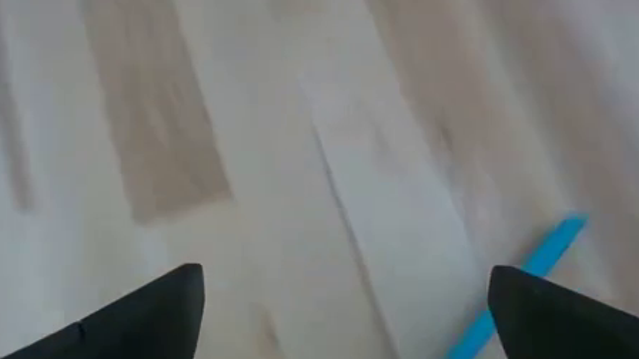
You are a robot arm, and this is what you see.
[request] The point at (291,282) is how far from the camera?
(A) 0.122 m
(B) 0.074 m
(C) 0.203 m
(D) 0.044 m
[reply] C
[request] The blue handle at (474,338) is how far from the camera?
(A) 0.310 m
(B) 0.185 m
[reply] B
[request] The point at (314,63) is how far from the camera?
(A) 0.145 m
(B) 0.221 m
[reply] B
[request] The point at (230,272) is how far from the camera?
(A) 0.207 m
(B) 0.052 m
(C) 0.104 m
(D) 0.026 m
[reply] A
